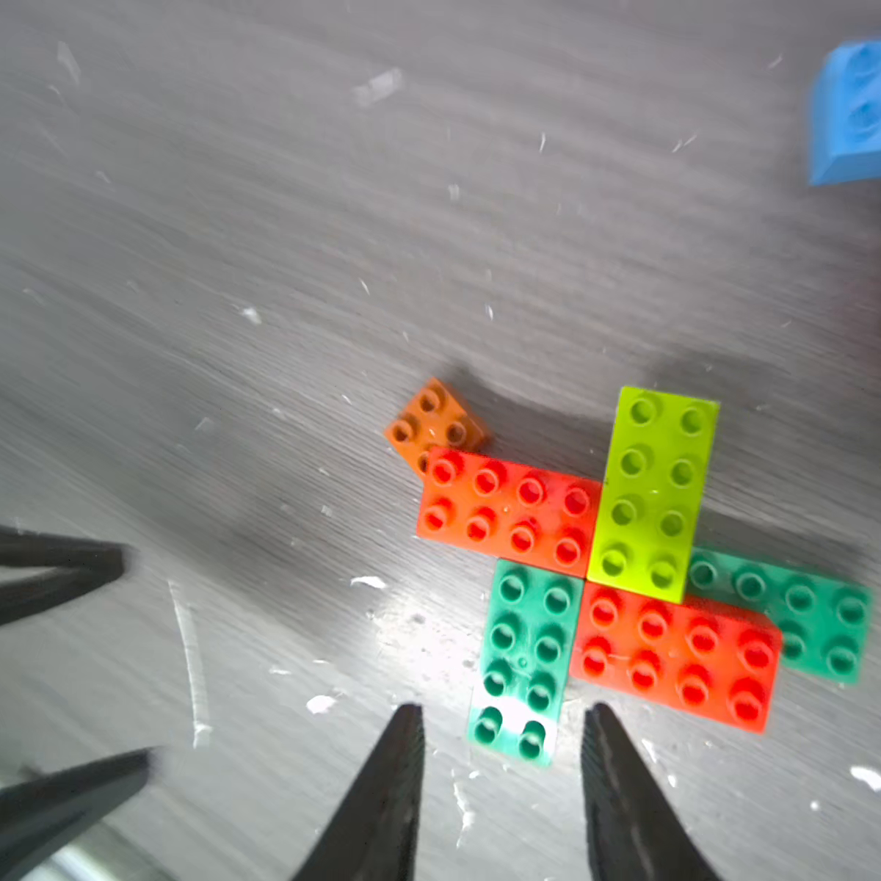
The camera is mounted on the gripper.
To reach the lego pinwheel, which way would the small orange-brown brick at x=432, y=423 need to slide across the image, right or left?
right
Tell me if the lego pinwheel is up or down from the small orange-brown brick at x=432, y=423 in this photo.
down
